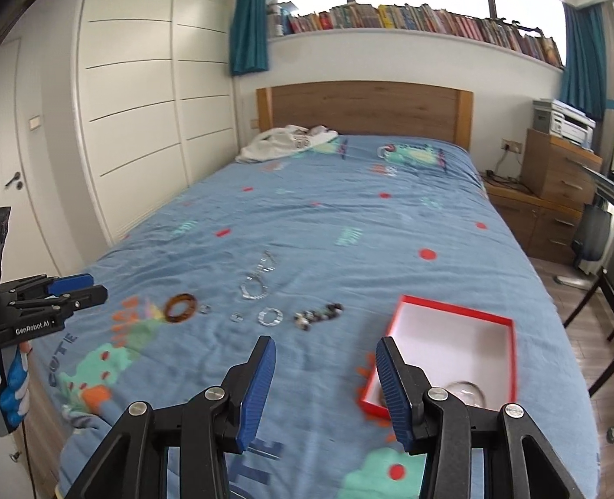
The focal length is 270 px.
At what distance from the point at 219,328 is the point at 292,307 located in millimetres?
138

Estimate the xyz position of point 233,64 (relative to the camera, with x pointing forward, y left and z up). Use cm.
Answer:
(170.0, 60.1, 148.2)

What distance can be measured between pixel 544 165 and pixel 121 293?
2.100 meters

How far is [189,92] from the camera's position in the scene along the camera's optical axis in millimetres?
1470

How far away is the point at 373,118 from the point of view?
1649 mm

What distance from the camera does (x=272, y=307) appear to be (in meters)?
0.473

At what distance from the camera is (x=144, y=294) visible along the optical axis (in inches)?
21.19

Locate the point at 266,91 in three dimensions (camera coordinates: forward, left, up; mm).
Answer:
(1792, 325, 1222)

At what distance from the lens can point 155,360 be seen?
0.388 metres

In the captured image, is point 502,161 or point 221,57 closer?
point 502,161

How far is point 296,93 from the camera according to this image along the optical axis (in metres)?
1.746

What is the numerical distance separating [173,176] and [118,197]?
444 millimetres

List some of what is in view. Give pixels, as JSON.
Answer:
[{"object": "curtains", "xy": [250, 25]}]

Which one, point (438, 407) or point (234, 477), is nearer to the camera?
point (438, 407)

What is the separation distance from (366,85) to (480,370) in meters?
1.821

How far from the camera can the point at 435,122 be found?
4.929 feet

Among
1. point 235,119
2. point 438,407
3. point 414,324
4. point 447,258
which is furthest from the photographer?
point 235,119

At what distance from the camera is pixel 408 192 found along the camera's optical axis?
3.104 ft
